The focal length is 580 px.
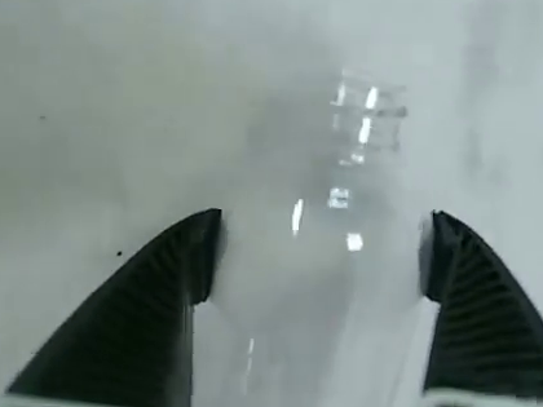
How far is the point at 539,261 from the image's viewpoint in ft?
0.46

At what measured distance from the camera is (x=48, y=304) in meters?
0.15

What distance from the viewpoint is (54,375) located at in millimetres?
90

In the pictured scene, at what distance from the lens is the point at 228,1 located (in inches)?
4.80

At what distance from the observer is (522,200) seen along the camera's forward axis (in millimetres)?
136

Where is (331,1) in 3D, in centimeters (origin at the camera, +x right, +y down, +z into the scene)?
(1.3, -4.3, 12.2)

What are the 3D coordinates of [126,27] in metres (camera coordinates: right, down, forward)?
(-0.031, -0.037, 0.123)

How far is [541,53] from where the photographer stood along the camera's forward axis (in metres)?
0.12

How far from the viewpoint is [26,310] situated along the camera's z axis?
14.6cm

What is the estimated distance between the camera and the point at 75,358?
9.2 cm

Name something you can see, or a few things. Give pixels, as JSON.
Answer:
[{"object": "clear bottle", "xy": [308, 310]}]
